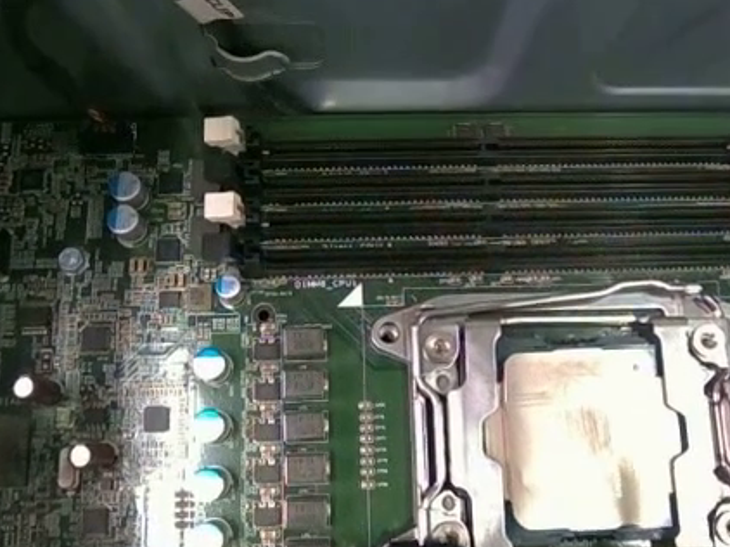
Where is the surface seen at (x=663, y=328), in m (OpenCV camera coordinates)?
(0.077, 0.014, 0.174)

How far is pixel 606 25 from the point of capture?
0.531ft

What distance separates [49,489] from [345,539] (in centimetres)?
7.4

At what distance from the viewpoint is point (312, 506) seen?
16.0cm

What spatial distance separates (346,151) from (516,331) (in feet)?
0.22

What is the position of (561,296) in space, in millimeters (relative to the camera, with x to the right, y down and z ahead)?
(52, 6, 179)

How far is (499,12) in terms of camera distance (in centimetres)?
16.0

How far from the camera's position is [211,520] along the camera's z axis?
0.534 ft

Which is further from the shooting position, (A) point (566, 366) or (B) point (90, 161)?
(B) point (90, 161)

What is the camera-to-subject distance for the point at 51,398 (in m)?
0.17

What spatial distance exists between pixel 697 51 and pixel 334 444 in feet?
0.44

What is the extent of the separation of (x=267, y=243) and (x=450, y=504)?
0.08m

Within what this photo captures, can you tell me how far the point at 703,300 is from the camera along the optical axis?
178 mm

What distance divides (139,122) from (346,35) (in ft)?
0.21

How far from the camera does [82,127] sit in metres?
0.19

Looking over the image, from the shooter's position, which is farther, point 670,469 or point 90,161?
point 90,161

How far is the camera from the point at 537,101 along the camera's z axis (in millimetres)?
192

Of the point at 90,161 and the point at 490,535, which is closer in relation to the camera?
the point at 490,535

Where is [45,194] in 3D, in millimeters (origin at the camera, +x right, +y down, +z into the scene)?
(-85, -21, 186)

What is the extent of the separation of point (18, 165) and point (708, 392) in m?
0.19

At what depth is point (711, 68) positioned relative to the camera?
0.18 meters
